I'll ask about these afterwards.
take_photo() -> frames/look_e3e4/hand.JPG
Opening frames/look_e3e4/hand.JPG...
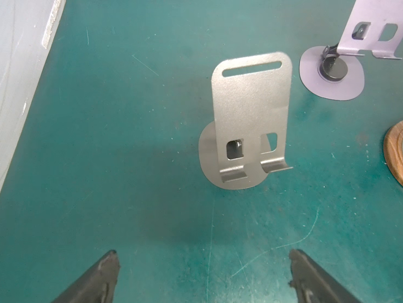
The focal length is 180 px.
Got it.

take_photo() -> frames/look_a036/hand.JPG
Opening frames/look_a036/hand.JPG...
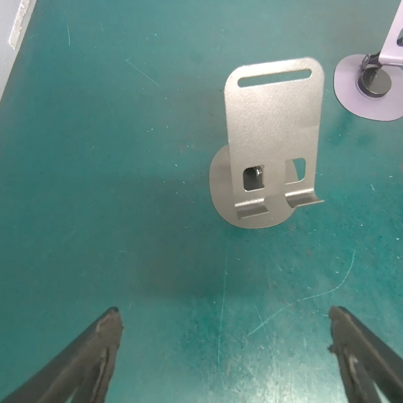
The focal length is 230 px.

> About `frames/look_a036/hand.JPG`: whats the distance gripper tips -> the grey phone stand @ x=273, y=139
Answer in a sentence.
The gap from the gripper tips to the grey phone stand @ x=273, y=139 is around 9.8 cm.
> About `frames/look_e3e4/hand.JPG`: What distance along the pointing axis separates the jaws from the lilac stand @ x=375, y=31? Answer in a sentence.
Moving straight along its axis, the tool tip reaches the level of the lilac stand @ x=375, y=31 after 14.6 cm.
